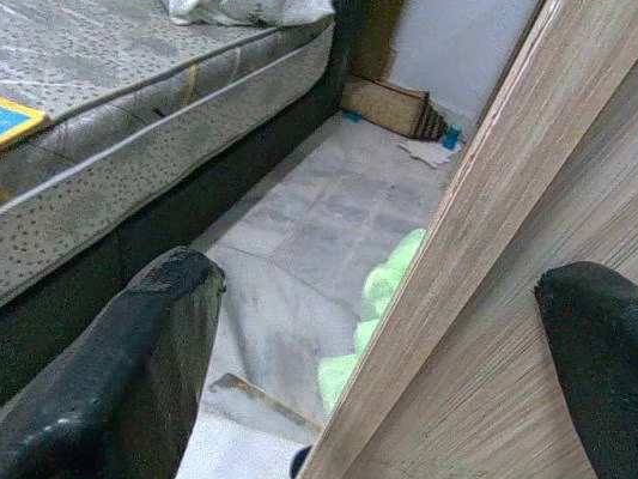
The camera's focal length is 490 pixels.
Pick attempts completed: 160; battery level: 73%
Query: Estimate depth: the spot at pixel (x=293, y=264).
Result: 113.0cm
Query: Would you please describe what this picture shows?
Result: Two dark gripper fingers are seen in a room with a patterned mattress on a dark bed base, a wood-grain panel, a pale tiled floor and some light green objects partly hidden behind the panel.
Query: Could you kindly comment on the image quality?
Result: The image is somewhat grainy and soft, though the main objects can still be made out.
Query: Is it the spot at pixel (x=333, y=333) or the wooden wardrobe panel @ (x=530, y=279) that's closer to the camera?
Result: the wooden wardrobe panel @ (x=530, y=279)
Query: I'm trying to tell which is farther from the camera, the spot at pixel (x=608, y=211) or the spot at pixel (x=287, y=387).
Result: the spot at pixel (x=287, y=387)
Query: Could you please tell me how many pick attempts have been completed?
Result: 160 pick attempts have been completed.
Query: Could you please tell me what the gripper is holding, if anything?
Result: Nothing that I can see.
